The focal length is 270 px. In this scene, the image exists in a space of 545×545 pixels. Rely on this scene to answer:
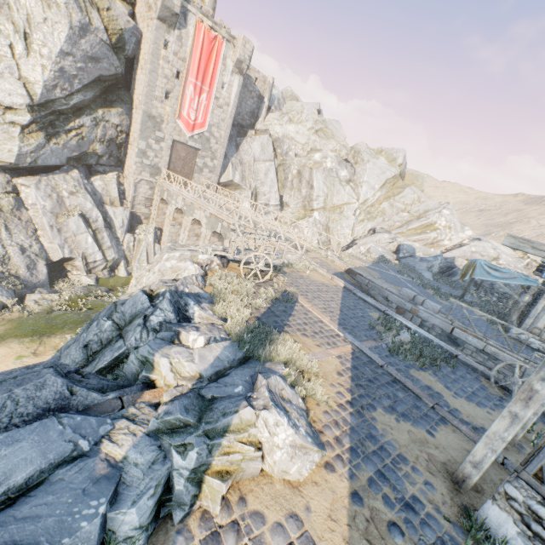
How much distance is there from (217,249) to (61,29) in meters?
20.3

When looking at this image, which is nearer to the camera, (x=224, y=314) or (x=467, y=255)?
(x=224, y=314)

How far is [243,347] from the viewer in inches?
229

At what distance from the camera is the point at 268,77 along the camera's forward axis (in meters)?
32.9

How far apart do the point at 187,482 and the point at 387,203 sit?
3664cm

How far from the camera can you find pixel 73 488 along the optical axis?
2.80 m

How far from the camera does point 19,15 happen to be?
1672cm

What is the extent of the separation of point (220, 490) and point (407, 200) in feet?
126

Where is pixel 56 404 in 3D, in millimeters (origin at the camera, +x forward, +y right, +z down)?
(3668, -2906, 1782)

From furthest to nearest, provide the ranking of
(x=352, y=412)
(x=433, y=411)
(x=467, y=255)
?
1. (x=467, y=255)
2. (x=433, y=411)
3. (x=352, y=412)

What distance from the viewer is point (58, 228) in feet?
67.0

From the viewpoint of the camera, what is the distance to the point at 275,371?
5348 mm

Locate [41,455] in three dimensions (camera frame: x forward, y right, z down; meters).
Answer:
(2.99, -2.54, 2.00)

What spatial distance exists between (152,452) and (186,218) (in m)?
22.3

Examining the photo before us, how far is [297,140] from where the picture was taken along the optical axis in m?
35.7

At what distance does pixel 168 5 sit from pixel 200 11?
3.15m

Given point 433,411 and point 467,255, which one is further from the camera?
point 467,255

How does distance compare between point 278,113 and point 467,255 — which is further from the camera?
point 278,113

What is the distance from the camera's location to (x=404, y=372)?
7.62 meters

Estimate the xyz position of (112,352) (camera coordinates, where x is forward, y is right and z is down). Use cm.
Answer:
(585, -343, 171)

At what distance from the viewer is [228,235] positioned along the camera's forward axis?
65.9 ft

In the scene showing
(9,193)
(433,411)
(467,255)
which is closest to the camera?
(433,411)

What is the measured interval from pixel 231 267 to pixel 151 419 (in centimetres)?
746
